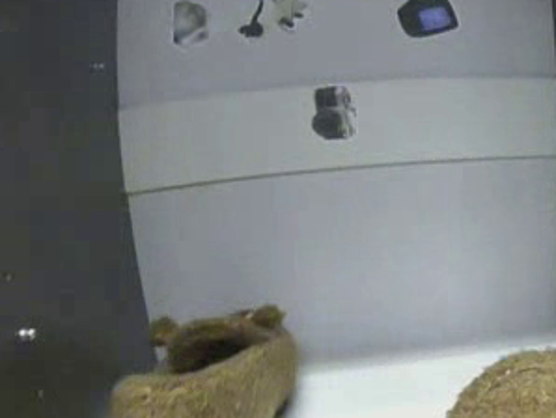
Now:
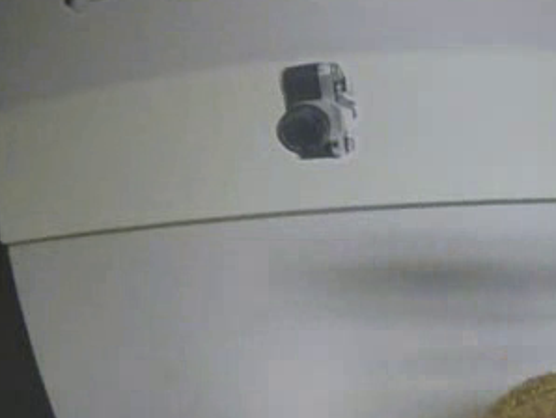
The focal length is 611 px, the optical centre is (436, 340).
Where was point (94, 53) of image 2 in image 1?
[194, 74]
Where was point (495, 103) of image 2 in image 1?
[430, 108]
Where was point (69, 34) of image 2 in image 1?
[178, 62]
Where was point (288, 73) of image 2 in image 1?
[317, 92]
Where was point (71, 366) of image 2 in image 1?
[166, 273]
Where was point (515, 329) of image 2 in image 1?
[448, 236]
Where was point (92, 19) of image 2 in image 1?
[193, 53]
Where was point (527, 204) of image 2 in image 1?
[450, 163]
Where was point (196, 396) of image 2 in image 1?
[253, 287]
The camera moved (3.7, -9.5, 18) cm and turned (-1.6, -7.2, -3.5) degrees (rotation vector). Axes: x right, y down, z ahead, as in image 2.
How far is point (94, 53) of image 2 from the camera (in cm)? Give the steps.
Same point in image 1: (194, 74)
Lens distortion: too large to triangulate
Depth ~ 20.5 cm
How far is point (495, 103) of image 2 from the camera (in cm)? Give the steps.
Same point in image 1: (430, 108)
Lens distortion: too large to triangulate
Depth ~ 22.9 cm
